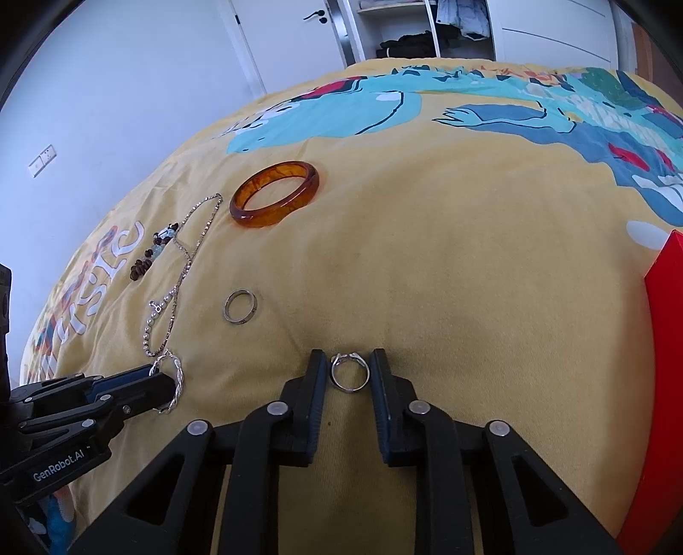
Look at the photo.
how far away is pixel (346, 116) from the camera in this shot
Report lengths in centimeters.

about 28.8 cm

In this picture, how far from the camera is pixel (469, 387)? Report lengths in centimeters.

about 8.1 cm

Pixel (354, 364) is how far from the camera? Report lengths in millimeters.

about 100 mm

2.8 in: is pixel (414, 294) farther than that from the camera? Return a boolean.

true

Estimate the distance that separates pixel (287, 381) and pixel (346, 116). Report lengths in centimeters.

about 32.4 cm

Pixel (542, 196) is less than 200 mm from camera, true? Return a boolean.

true

